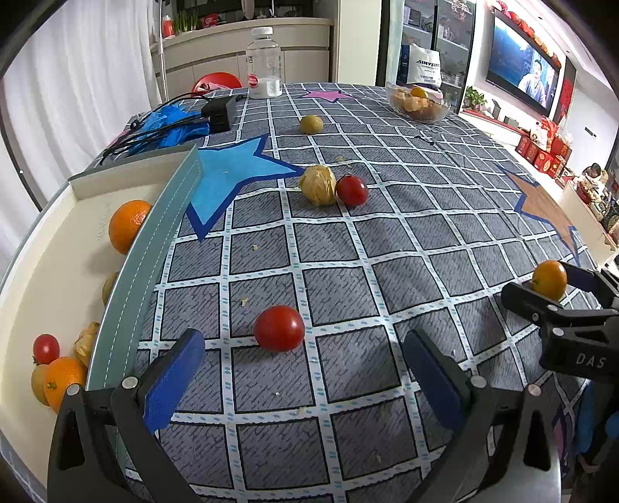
**The blue bag near column 174, row 137 stays put; if you carried the husked ground cherry there, would you move it right or left across the image?**
Left.

**In terms of width, is the red cherry tomato near column 279, row 328 larger than 5.3 cm? Yes or no?**
No.

**Which direction, right or left, gets the blue bag near column 174, row 137 over to the red cherry tomato near column 279, row 328?**
Right.

**I'm trying to figure out the layout here. Is the black power adapter on the left or the right of the husked ground cherry in the photo?**
Left.

